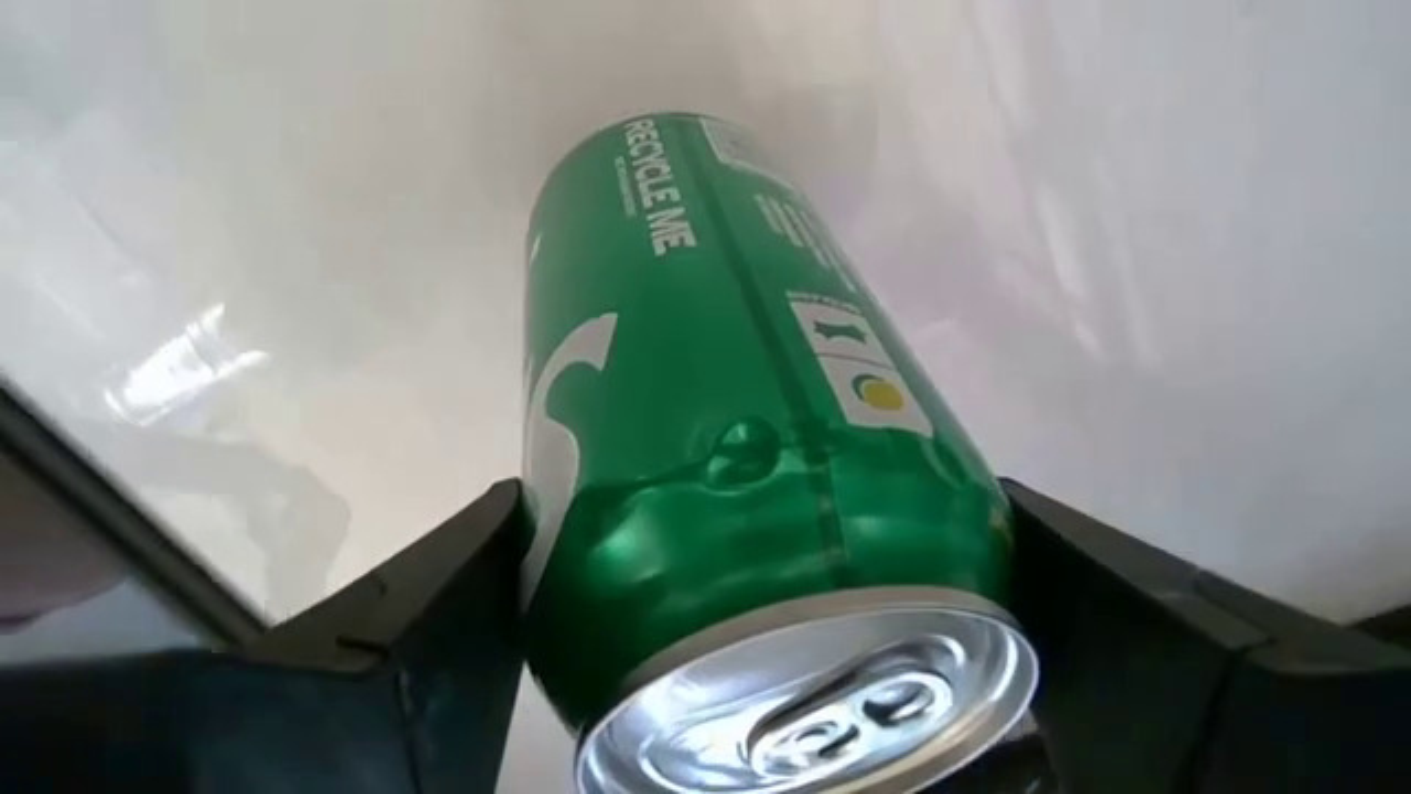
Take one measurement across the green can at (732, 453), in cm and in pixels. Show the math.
Physical span: about 5.7 cm
Opposite edges: (523, 453), (977, 453)
Apparent span = 977 - 523 = 454 px
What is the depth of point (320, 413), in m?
0.195
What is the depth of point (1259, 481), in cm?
22.6
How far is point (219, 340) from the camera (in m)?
0.183
